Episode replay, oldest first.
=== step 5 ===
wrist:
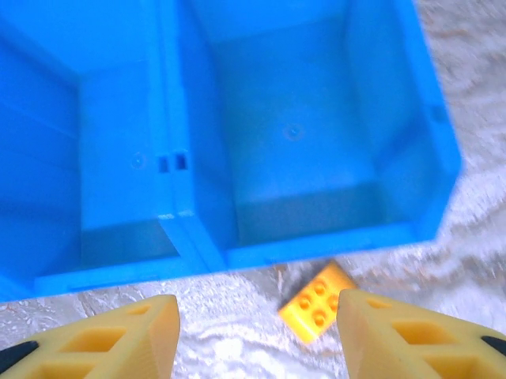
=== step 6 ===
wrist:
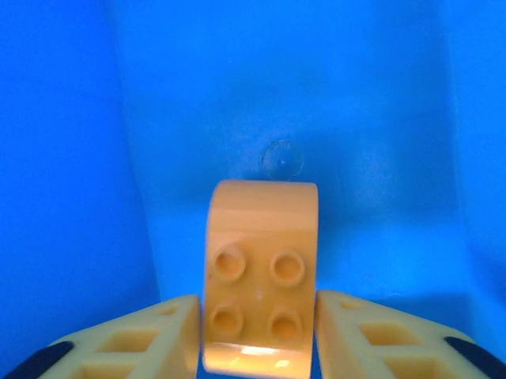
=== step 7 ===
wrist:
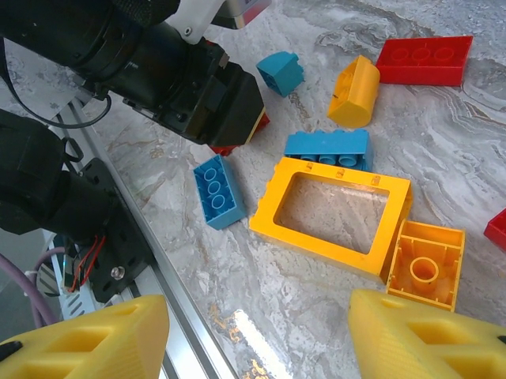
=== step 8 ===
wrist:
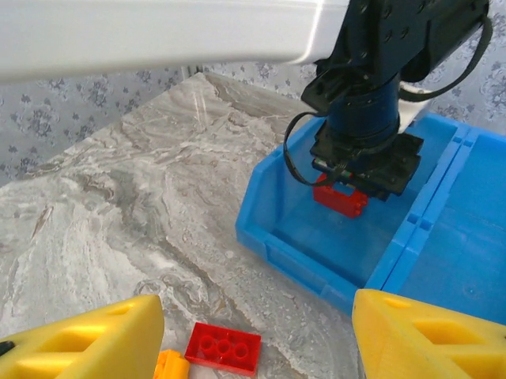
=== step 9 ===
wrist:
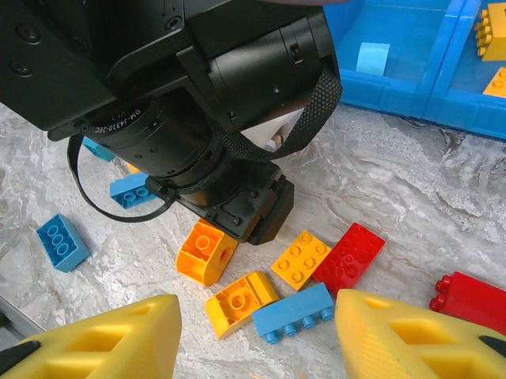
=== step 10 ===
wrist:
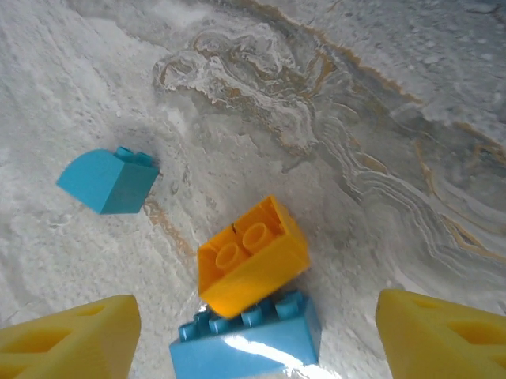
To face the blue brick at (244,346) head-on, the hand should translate 0.005 metres left and 0.041 metres down.
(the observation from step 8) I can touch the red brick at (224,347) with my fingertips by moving 0.028 metres left, 0.177 metres down and 0.121 metres forward.
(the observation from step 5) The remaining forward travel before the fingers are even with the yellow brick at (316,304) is 0.108 metres.
